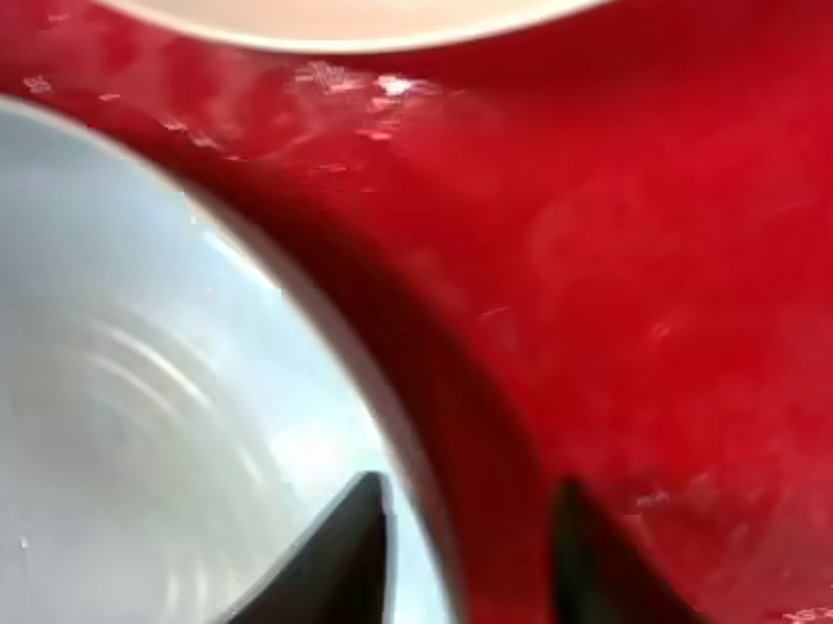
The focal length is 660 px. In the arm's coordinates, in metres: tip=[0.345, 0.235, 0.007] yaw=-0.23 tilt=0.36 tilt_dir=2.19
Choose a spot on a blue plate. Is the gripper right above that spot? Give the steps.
Blue plate: pixel (73, 366)
Spot straight below the gripper: (491, 458)
Offset right in the picture ~ -0.080 m
Offset up in the picture ~ 0.009 m
Picture right, in the arm's axes = (cos(yaw), sin(yaw)) = (cos(-0.23), sin(-0.23)) = (0.974, -0.228)
Picture up, in the arm's axes = (-sin(yaw), cos(yaw)) = (0.228, 0.974)
Move = offset right * picture right + offset up * picture up = -0.080 * (0.974, -0.228) + 0.009 * (0.228, 0.974) = (-0.076, 0.027) m
New position = tip + move = (0.345, 0.235) + (-0.076, 0.027) = (0.269, 0.262) m
Length of the move = sqrt((-0.076)**2 + 0.027**2) = 0.081 m
Lined up (within 0.02 m)? 0.081 >= 0.02, so no
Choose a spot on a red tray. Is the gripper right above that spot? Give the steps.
Red tray: pixel (799, 305)
Spot straight below the gripper: (491, 458)
Offset right in the picture ~ 0.043 m
Offset up in the picture ~ 0.030 m
Picture right, in the arm's axes = (cos(yaw), sin(yaw)) = (cos(-0.23), sin(-0.23)) = (0.974, -0.228)
Picture up, in the arm's axes = (-sin(yaw), cos(yaw)) = (0.228, 0.974)
Move = offset right * picture right + offset up * picture up = 0.043 * (0.974, -0.228) + 0.030 * (0.228, 0.974) = (0.049, 0.019) m
New position = tip + move = (0.345, 0.235) + (0.049, 0.019) = (0.394, 0.254) m
Length of the move = sqrt(0.049**2 + 0.019**2) = 0.053 m
Lined up (within 0.02 m)? 0.053 >= 0.02, so no
